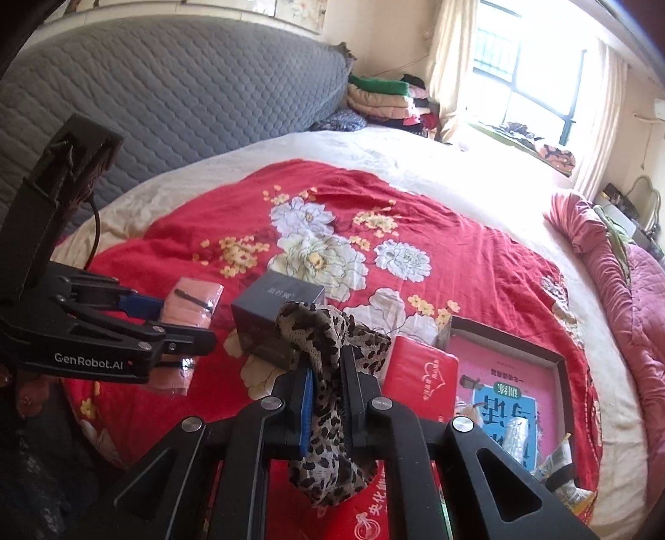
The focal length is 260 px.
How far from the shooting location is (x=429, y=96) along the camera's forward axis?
6.557 ft

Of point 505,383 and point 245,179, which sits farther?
point 245,179

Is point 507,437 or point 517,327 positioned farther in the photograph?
point 517,327

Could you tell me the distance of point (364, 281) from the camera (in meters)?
0.381

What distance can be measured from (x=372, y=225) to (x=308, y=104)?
1.069 metres

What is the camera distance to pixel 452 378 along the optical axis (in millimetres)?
185

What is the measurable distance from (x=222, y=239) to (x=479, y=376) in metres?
0.441

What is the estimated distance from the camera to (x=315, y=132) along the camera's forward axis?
1138mm

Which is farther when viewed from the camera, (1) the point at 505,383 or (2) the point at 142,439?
(1) the point at 505,383

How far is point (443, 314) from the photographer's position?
13.94 inches

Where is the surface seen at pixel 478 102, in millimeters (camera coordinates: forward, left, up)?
(2395, -1827, 2149)

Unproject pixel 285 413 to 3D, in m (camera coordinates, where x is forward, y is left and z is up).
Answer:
(0.073, 0.015, -0.045)

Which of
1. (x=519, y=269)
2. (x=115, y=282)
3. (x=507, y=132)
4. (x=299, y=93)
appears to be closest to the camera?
(x=115, y=282)

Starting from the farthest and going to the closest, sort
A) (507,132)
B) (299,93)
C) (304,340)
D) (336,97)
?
(507,132) → (336,97) → (299,93) → (304,340)

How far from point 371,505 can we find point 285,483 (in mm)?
102

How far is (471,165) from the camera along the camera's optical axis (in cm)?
119.3

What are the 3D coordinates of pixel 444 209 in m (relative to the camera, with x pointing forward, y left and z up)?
(0.614, -0.288, 0.157)

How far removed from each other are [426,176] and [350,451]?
0.938 m

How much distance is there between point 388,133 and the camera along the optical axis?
1434 millimetres

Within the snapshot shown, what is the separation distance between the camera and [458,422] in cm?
6.1

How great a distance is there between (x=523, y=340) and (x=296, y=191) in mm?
544

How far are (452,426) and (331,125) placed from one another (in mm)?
1474

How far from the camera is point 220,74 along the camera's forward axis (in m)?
0.658
